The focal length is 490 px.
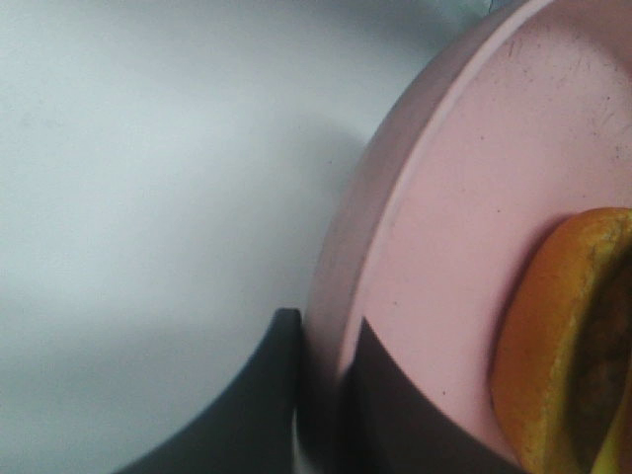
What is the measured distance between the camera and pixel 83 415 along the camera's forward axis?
0.186m

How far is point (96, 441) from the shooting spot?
19.0 cm

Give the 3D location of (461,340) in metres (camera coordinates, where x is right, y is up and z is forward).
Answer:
(0.045, -0.038, 0.154)

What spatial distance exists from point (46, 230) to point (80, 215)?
0.039ft

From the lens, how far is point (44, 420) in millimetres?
176

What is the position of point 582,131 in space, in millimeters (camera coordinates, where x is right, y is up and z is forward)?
(86, 28, 161)

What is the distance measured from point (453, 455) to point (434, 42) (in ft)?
0.948

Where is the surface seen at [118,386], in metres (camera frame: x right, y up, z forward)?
(-0.077, -0.065, 0.194)

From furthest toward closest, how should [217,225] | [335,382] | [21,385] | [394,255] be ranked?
[217,225]
[21,385]
[394,255]
[335,382]

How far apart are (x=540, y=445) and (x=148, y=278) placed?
0.149 m

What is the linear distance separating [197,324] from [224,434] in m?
0.151

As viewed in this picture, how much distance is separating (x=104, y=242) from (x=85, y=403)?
6.0 centimetres

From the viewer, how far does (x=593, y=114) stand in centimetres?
16.0

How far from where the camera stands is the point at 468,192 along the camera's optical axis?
0.146 metres

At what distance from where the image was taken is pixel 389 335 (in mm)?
136

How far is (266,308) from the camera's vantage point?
0.786 ft

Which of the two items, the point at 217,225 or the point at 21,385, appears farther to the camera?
the point at 217,225

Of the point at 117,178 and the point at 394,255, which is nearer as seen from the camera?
the point at 394,255

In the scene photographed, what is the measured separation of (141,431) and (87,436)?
0.070ft

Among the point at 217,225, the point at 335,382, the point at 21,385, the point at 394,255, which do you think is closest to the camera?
the point at 335,382

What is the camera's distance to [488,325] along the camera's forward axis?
0.528 feet

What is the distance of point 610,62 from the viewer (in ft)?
0.491

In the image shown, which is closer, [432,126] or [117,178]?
[432,126]
